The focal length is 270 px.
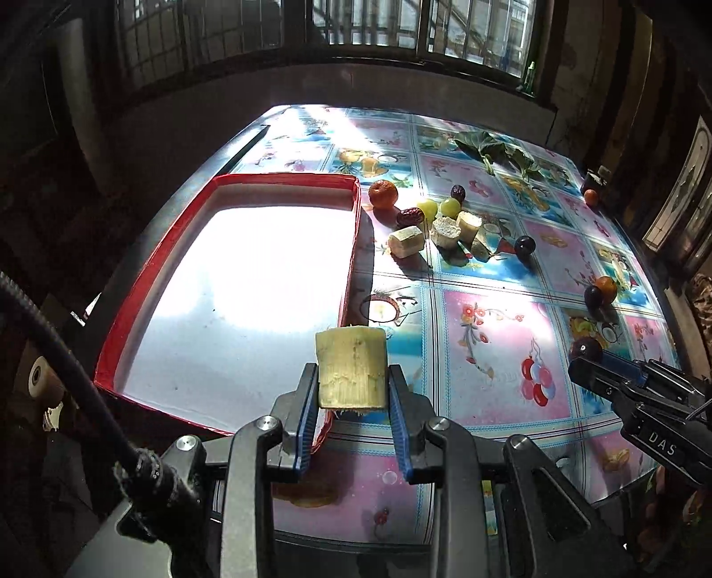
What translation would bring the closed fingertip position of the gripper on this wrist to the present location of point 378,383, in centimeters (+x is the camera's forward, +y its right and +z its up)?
(-2.4, 1.1, 0.1)

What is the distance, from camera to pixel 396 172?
1.246 ft

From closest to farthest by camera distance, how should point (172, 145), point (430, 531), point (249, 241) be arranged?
point (430, 531)
point (249, 241)
point (172, 145)

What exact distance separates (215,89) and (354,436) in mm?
1613

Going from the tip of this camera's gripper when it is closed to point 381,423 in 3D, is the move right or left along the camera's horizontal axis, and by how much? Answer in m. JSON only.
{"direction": "right", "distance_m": 0.020}

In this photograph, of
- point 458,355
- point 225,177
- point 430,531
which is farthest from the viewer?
point 225,177

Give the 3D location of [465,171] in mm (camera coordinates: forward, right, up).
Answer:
(401, 190, 219)

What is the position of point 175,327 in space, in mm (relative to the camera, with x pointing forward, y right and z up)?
(212, -162, -24)

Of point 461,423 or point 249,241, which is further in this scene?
point 249,241

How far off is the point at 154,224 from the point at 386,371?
37.5 centimetres

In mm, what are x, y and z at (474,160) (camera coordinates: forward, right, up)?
(438, 232, 268)

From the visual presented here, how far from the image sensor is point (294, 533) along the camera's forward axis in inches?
5.00

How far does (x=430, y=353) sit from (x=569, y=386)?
0.487 feet

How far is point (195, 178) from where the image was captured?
1.213 ft

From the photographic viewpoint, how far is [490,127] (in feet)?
3.59

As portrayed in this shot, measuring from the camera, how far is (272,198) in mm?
324

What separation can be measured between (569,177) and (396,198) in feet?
1.78

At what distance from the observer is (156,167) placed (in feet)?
4.25

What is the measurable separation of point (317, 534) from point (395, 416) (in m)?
0.12

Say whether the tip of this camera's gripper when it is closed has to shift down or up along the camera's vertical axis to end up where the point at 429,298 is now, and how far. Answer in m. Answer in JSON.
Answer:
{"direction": "up", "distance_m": 0.037}

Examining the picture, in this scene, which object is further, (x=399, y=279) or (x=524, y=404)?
(x=399, y=279)

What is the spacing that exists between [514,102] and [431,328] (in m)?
1.47

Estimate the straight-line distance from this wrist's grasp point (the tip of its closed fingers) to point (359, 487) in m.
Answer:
0.09

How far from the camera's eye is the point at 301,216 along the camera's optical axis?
303 millimetres

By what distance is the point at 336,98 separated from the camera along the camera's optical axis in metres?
1.07

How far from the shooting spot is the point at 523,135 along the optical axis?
3.561 feet

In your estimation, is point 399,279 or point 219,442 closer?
point 219,442
